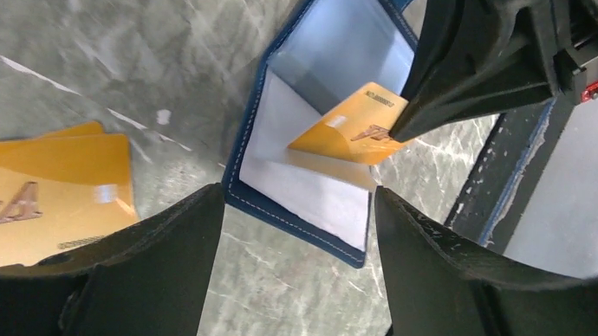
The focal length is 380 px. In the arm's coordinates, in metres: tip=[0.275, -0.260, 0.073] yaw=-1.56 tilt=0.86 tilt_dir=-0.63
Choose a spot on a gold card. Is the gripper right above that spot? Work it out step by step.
Gold card: pixel (53, 197)
Where the gripper would land: (253, 169)
Offset right in the image: about -0.082 m
Offset up in the image: about -0.005 m
Image right, in the arm's axes = (cos(yaw), sin(yaw)) = (cos(-1.56), sin(-1.56)) = (0.011, -1.000)
Image up, in the arm's axes = (-sin(yaw), cos(yaw)) = (1.000, 0.011)
Move = offset right * image right + offset up * image up = -0.082 * (0.011, -1.000) + (-0.005) * (1.000, 0.011) = (-0.006, 0.082) m
Target = tip + move = (0.275, -0.260) + (-0.006, 0.082) = (0.269, -0.178) m
Length of the move = sqrt((-0.006)^2 + 0.082^2) = 0.082 m
Lined up (within 0.02 m)? 0.082 >= 0.02, so no
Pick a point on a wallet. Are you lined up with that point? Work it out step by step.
Wallet: pixel (343, 46)
Where the gripper would land: (253, 169)
Offset right in the image: about 0.071 m
Offset up in the image: about 0.061 m
Image right, in the arm's axes = (cos(yaw), sin(yaw)) = (cos(-1.56), sin(-1.56)) = (0.011, -1.000)
Image up, in the arm's axes = (-sin(yaw), cos(yaw)) = (1.000, 0.011)
Move = offset right * image right + offset up * image up = 0.071 * (0.011, -1.000) + 0.061 * (1.000, 0.011) = (0.062, -0.070) m
Target = tip + move = (0.275, -0.260) + (0.062, -0.070) = (0.337, -0.330) m
Length of the move = sqrt(0.062^2 + (-0.070)^2) = 0.094 m
Lined up (within 0.02 m)? 0.094 >= 0.02, so no
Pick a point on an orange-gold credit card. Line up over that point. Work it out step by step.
Orange-gold credit card: pixel (348, 137)
Where the gripper would land: (253, 169)
Offset right in the image: about 0.048 m
Offset up in the image: about 0.013 m
Image right, in the arm's axes = (cos(yaw), sin(yaw)) = (cos(-1.56), sin(-1.56)) = (0.011, -1.000)
Image up, in the arm's axes = (-sin(yaw), cos(yaw)) = (1.000, 0.011)
Move = offset right * image right + offset up * image up = 0.048 * (0.011, -1.000) + 0.013 * (1.000, 0.011) = (0.014, -0.048) m
Target = tip + move = (0.275, -0.260) + (0.014, -0.048) = (0.289, -0.308) m
Length of the move = sqrt(0.014^2 + (-0.048)^2) = 0.050 m
Lined up before the move (within 0.02 m)? 0.050 >= 0.02, so no
